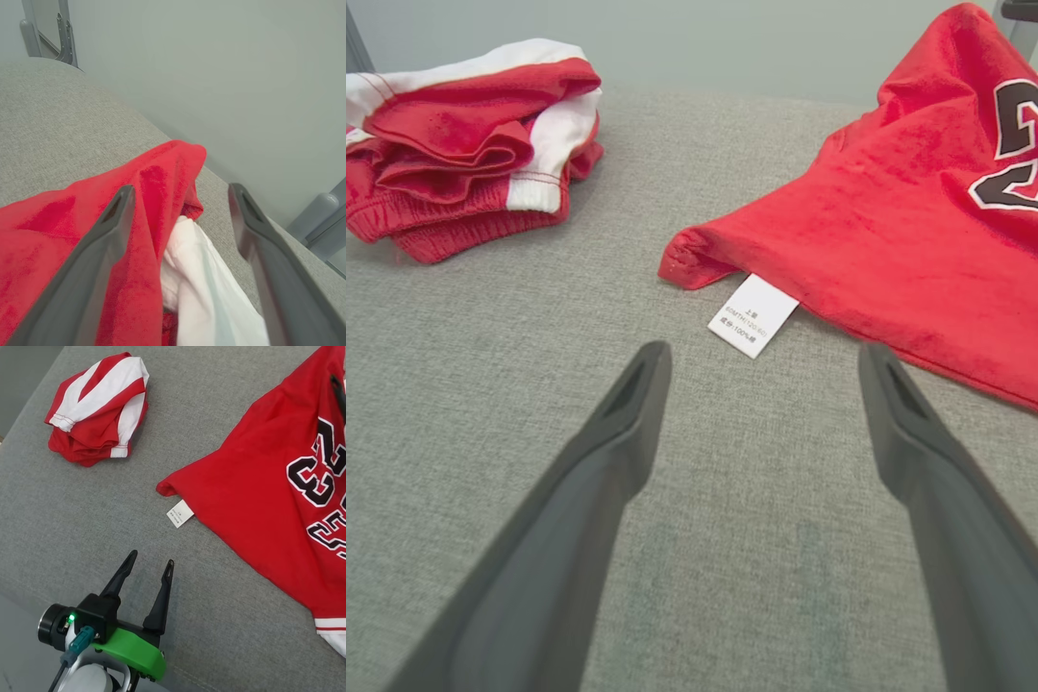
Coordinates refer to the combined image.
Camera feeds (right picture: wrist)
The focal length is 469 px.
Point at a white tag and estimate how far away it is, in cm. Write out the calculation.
Position in the image: (751, 314)
Edges: (730, 344), (774, 286)
Apparent span = sqrt((774 - 730)^2 + (344 - 286)^2) = 73 px
Physical span ≈ 3.3 cm
Depth = focal length * physical span / apparent span = 469 * 3.3 / 73 = 21.2 cm
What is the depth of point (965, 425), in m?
0.17
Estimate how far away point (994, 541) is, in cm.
6.1
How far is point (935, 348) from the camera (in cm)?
18.7
